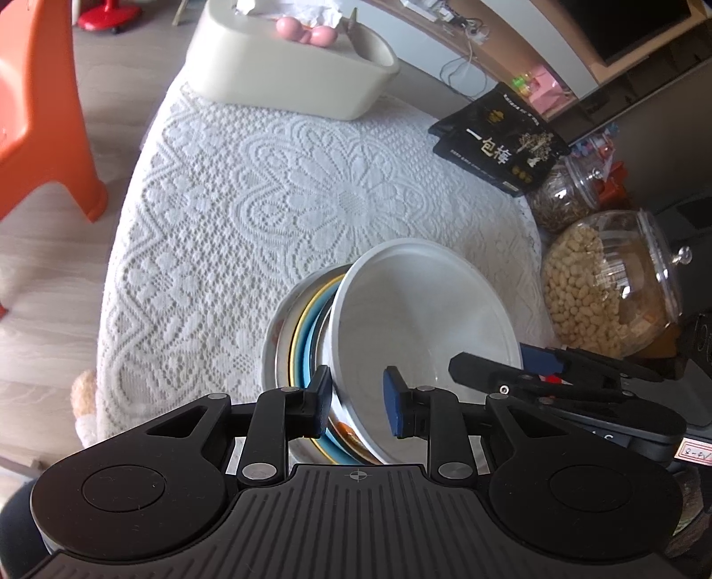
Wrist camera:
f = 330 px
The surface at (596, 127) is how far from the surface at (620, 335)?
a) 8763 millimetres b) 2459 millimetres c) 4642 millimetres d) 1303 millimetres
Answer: b) 2459 millimetres
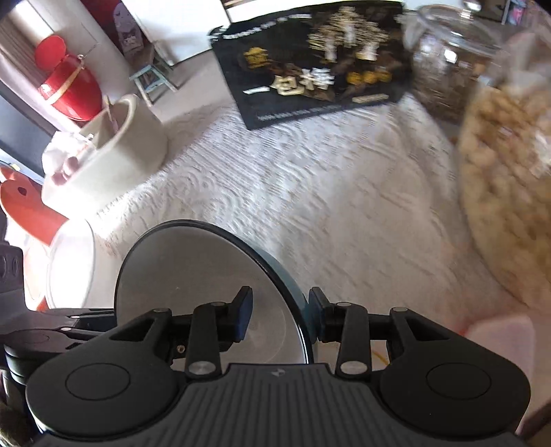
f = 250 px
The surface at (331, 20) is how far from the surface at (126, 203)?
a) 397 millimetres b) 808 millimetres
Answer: a) 397 millimetres
